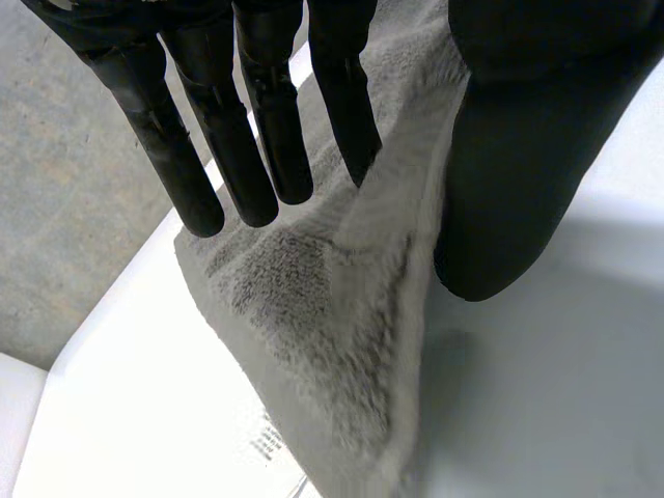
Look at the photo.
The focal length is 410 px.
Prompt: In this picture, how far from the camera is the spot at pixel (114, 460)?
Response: I'd say 30 cm.

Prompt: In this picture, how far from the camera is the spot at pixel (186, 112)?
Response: I'd say 64 cm.

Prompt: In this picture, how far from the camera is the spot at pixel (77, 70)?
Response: I'd say 56 cm.

